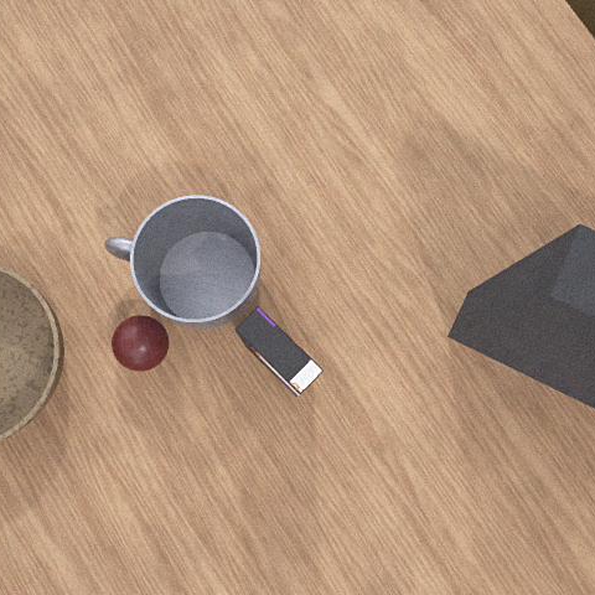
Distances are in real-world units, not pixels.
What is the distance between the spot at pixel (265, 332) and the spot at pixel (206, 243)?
15.9 cm
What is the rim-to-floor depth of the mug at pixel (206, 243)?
7.6 cm
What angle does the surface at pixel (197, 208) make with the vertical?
2 degrees
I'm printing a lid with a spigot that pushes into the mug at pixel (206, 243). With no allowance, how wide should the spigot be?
8.6 cm
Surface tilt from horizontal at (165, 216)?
89 degrees
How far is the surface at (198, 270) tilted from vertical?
90 degrees
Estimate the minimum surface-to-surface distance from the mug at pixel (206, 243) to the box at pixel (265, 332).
1.6 cm
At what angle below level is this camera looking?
81 degrees
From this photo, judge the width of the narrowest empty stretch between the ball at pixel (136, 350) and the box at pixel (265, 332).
5.7 cm
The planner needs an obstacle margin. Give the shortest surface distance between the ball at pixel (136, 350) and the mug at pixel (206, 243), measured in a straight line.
0.8 cm
